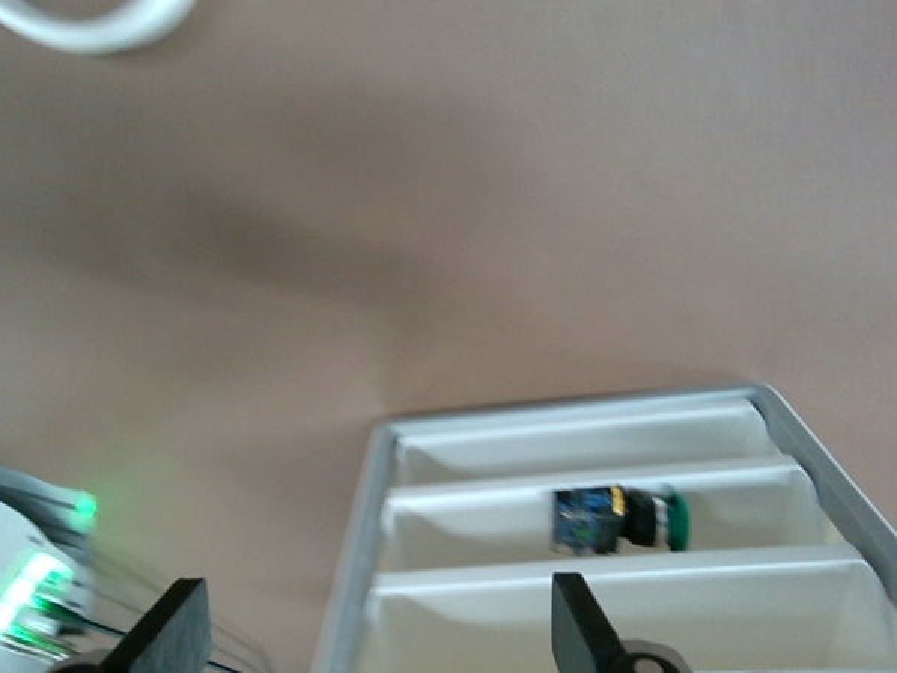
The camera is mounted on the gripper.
the green-capped button near x=619, y=520 left-right offset: Right by 12.7 cm
the green-capped button near x=619, y=520 distance along gripper axis: 17.5 cm
